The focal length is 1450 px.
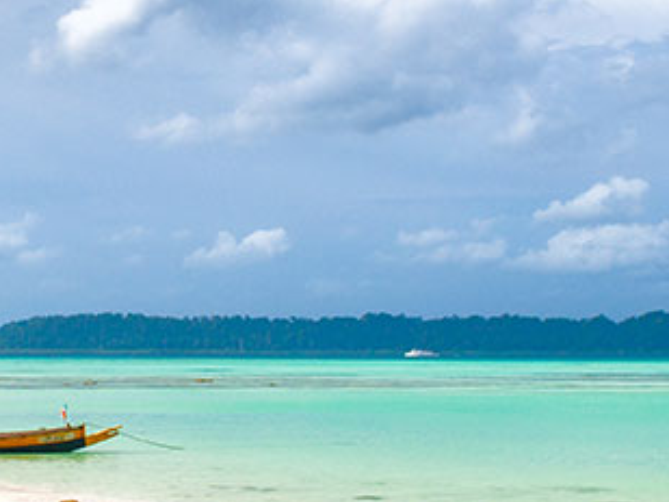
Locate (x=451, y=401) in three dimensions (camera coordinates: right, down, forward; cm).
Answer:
(492, 643, 6447)

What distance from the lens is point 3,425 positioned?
45.0 meters

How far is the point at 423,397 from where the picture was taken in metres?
69.8

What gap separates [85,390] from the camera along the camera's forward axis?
77037mm

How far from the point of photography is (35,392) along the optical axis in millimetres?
75259

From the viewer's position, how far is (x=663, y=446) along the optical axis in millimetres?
37187

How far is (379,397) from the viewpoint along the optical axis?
7031 centimetres

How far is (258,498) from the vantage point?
23596 millimetres

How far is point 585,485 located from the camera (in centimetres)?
2683

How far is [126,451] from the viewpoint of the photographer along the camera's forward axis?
1292 inches

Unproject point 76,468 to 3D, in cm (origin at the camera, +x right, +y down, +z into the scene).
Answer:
(-489, 410, 2742)

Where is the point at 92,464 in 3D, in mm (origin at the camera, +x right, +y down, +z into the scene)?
(-4810, 4193, 28651)
